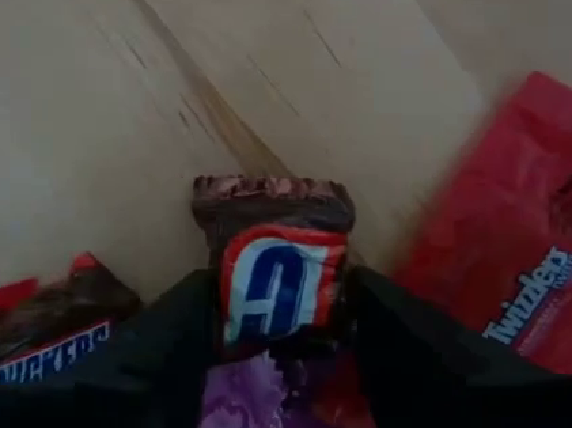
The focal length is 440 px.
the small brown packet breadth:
2.9 centimeters
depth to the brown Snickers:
10.6 centimeters
